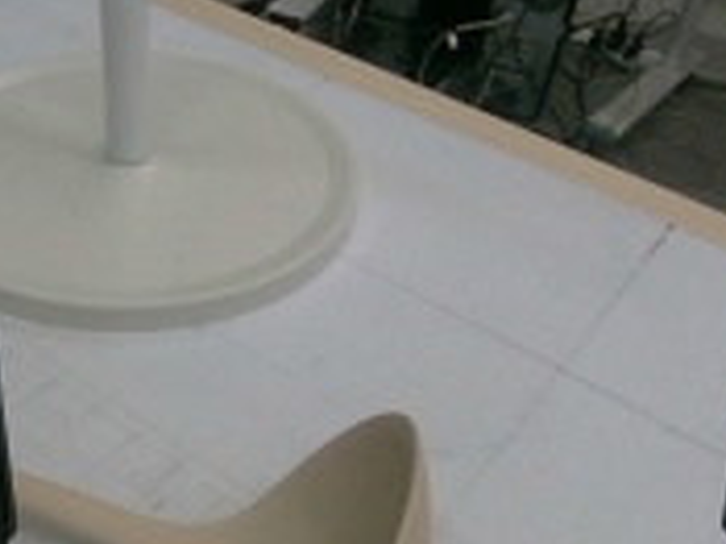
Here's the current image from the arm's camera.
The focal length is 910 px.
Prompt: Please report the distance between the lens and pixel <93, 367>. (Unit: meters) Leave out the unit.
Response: 0.317

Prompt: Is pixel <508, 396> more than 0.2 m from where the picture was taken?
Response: Yes.

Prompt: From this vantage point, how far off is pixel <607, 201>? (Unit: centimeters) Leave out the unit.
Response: 45.7

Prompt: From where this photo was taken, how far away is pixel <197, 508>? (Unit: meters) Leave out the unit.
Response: 0.276

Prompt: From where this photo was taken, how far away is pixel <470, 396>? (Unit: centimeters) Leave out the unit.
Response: 33.6

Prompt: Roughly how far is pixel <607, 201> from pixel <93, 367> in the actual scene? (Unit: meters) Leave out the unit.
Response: 0.265

